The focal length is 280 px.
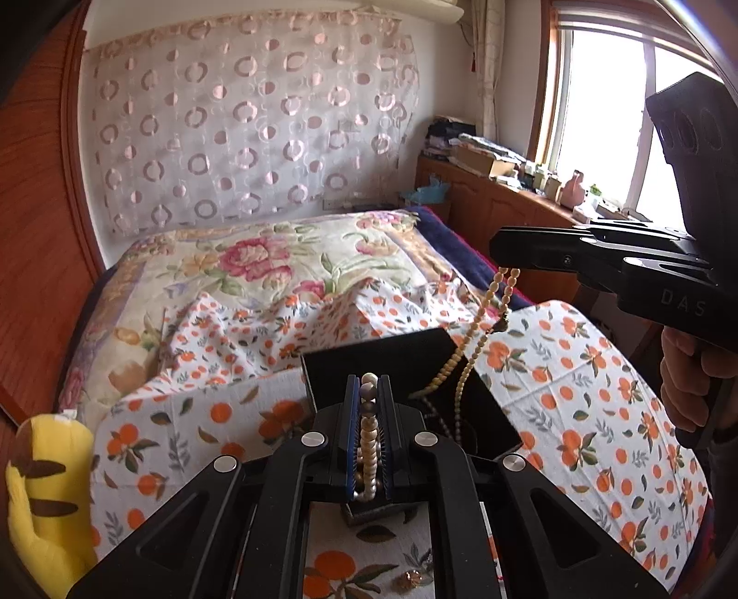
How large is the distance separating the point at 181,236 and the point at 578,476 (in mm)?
1400

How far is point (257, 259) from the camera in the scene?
3.093ft

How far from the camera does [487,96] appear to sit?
1.452 meters

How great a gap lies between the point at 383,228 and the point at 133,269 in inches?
41.59

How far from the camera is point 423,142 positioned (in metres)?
1.909

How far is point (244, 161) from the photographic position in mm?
1529

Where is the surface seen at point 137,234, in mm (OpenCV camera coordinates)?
(-1612, -553, 1430)

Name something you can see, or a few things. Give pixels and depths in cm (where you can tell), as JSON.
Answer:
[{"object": "black box", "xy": [383, 364], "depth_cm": 24.1}, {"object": "orange-print cloth", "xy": [600, 415], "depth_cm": 23.4}, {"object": "small gold trinket", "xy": [408, 578]}, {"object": "white pearl necklace", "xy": [368, 443]}, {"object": "thinner beige bead necklace", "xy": [480, 341]}]

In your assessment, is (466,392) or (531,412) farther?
(531,412)

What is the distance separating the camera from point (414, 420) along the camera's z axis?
0.296 ft

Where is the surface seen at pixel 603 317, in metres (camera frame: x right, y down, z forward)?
(1.399, 0.022, 1.267)

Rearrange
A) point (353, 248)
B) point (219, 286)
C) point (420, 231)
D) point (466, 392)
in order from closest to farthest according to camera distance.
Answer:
point (466, 392)
point (219, 286)
point (353, 248)
point (420, 231)

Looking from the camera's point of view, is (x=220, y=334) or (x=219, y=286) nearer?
(x=220, y=334)

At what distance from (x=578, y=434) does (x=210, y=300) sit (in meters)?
0.852

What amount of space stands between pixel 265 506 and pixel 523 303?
993 millimetres

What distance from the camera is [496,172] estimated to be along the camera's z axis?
1446 mm

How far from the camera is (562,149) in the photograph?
1.372 meters

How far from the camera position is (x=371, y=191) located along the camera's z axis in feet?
6.551
